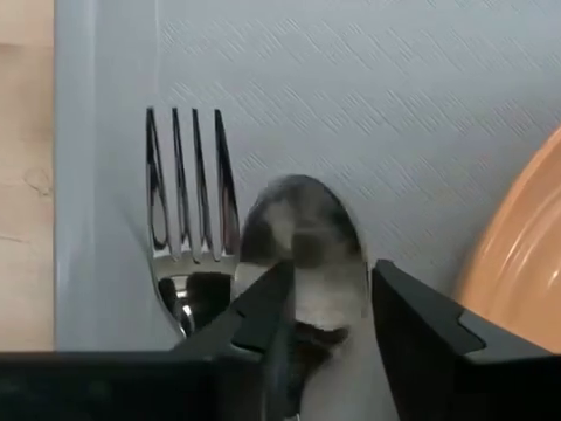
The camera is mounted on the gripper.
Scanning the image right to left, which of the spoon near column 303, row 250 or the pink-handled fork near column 202, row 288 would the arm reach last?
the pink-handled fork
From the camera, which is not to the left of the other, the pink-handled fork near column 202, row 288 or the spoon near column 303, row 250?
the spoon
